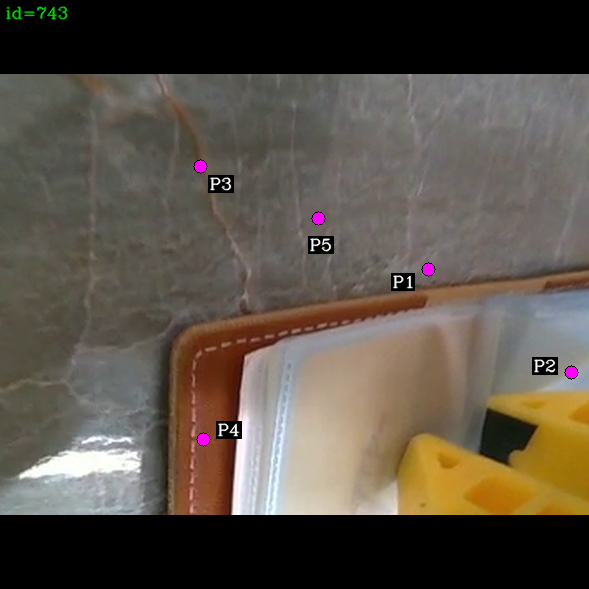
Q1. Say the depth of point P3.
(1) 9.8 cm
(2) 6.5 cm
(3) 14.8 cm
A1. (1) 9.8 cm

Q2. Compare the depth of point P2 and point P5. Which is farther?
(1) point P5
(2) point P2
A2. (2) point P2

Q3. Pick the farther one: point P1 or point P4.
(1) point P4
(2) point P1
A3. (2) point P1

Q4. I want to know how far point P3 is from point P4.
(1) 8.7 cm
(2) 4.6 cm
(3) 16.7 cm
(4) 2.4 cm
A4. (2) 4.6 cm

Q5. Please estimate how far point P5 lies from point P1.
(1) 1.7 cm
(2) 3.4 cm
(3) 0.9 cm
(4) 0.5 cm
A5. (2) 3.4 cm

